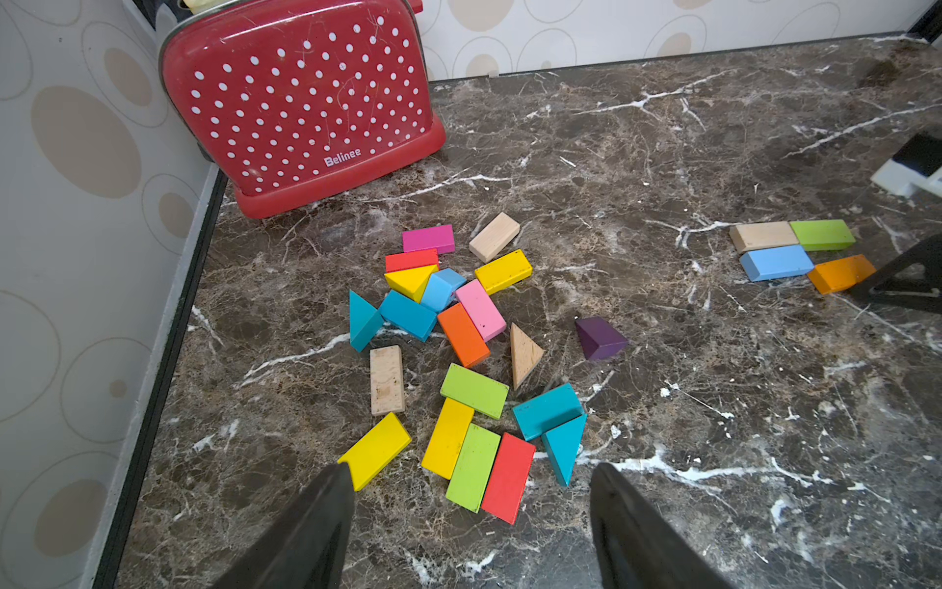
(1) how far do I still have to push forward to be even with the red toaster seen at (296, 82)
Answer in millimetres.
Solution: 311 millimetres
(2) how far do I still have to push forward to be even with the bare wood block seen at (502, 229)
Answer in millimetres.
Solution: 319 millimetres
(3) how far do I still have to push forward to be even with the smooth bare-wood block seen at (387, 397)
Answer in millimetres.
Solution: 175 millimetres
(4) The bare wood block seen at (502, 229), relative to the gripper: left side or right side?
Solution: right
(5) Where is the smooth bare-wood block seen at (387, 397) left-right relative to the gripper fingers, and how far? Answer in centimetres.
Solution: 7.5 centimetres to the left
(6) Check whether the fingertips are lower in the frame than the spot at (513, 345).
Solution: yes
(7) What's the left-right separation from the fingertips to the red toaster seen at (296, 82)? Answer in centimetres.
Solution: 16.6 centimetres to the left
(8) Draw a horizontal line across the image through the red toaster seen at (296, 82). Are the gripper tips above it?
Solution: no
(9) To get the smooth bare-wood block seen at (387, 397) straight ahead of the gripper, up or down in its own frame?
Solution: down
